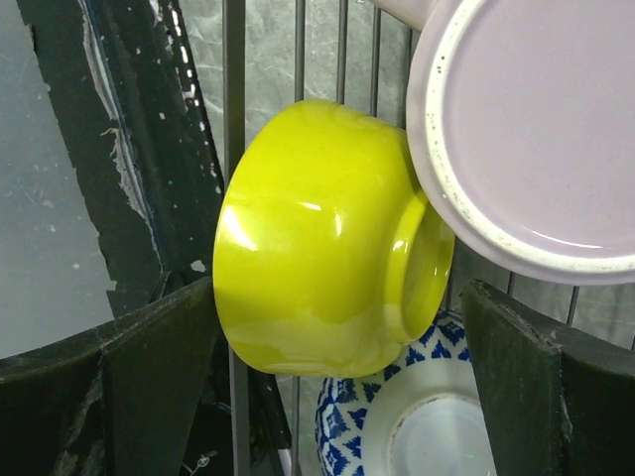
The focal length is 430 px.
Query: At what distance from the camera does point column 451, row 115 appear? Tell me briefly.
Result: Roughly 116mm from the viewpoint.
Query: Determine whether point column 91, row 456 is positioned farther from the camera than point column 473, row 133. (Y/N)
Result: N
Query: What's the length of the vector from point column 473, row 133 to point column 105, row 415? Tell me briefly.
Result: approx 109mm
Query: Estimate the true distance between point column 451, row 115 and point column 492, row 61. Tell me briefly.
Result: They're about 17mm apart.
